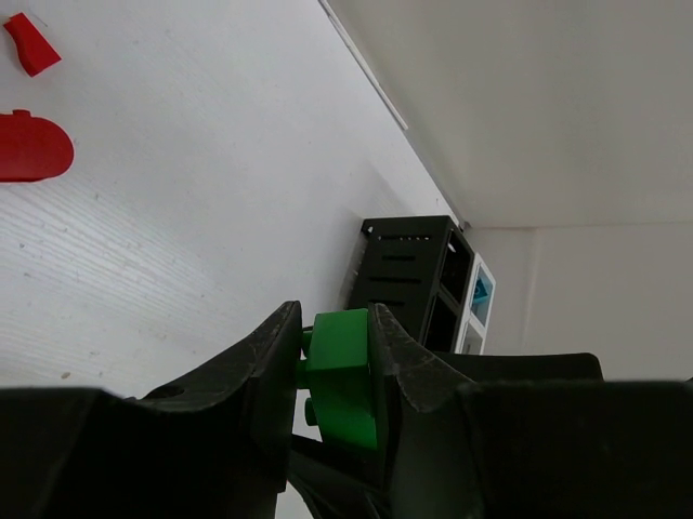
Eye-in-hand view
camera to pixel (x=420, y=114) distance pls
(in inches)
27.5 in
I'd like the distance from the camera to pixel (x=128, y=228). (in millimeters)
345 mm
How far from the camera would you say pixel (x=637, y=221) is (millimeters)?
776 mm
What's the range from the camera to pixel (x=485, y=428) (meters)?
0.032 m
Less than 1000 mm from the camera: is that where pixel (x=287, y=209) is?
Yes
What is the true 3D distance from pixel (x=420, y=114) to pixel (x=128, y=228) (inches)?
20.2 in
